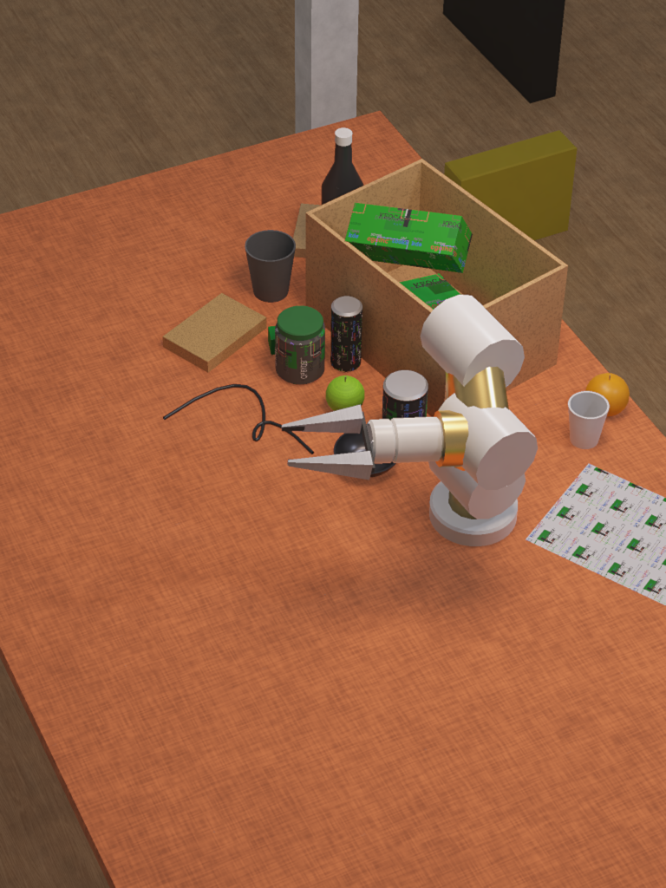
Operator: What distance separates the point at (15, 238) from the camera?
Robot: 3.77 m
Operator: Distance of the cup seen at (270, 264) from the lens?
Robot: 3.56 m
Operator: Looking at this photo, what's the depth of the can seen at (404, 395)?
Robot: 3.30 m
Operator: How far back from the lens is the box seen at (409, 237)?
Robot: 3.38 m
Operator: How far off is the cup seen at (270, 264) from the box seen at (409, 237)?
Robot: 0.30 m
